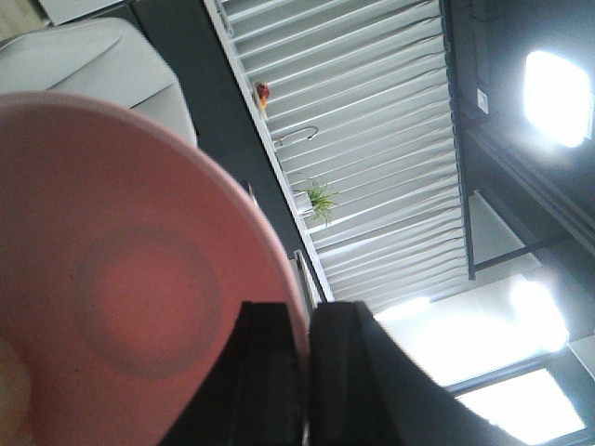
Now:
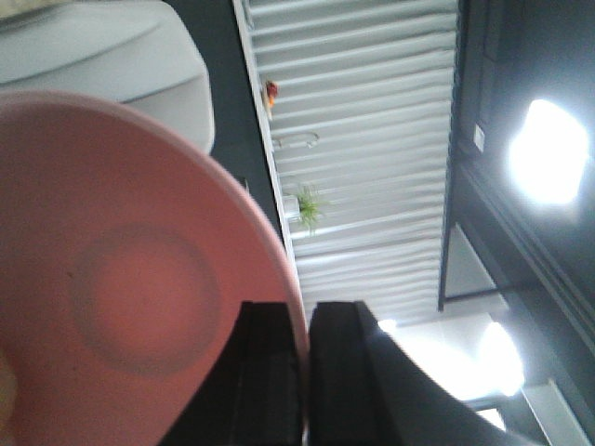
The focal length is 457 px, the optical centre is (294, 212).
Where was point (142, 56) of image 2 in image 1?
[108, 75]
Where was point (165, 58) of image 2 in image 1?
[132, 73]
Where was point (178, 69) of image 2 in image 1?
[146, 82]
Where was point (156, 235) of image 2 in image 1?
moved
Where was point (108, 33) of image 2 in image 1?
[68, 59]
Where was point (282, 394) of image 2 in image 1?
on the gripper
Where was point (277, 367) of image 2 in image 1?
on the gripper
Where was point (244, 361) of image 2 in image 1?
on the gripper
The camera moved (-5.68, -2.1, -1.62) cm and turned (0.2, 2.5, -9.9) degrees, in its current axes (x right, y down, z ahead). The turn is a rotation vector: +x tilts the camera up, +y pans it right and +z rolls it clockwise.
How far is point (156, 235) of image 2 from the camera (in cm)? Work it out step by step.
In image 1: it moved, so can't triangulate
Estimated depth ≈ 16.1 cm
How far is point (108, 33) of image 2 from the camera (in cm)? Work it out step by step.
In image 1: (68, 59)
Lens distortion: small
Without the rotation = (68, 59) rotated by (-0.2, -2.5, 9.9) degrees = (74, 18)
Shift in x = 74 − 108 = -34 px
Pixels from centre = 74 − 294 = -220 px
Depth = (focal length × move right − pixels from centre × move ahead) / shift = (457 × (-5.68) − (-220) × (-1.62)) / (-34) = (-2595.76 − 356.4) / (-34) = -2952.16 / (-34) = 86.8 cm
